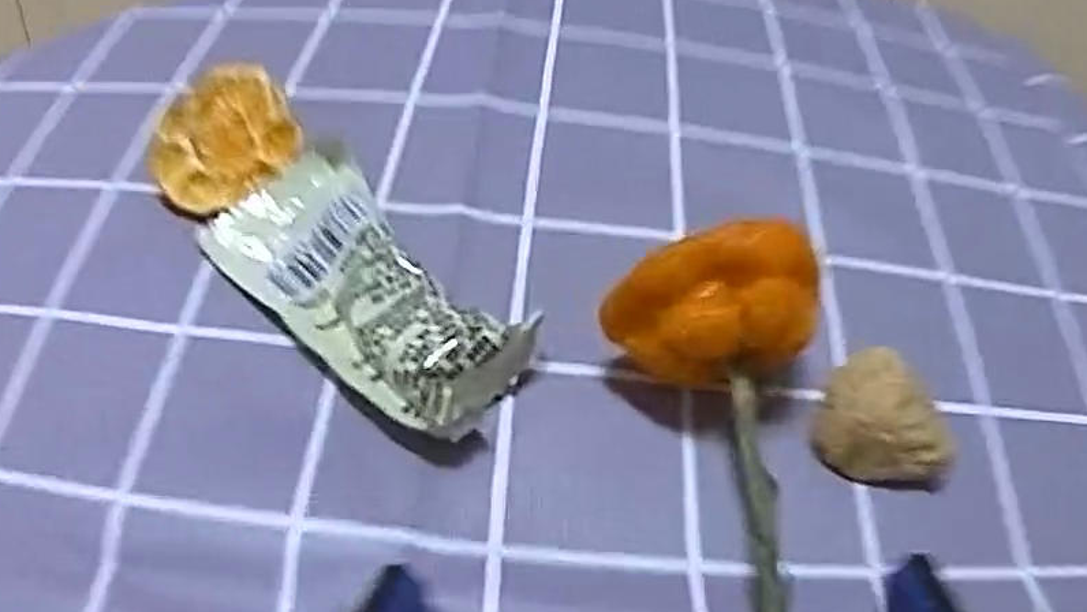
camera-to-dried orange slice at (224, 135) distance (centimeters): 16.7
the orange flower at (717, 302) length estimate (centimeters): 3.9
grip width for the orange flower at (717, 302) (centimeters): 2.7
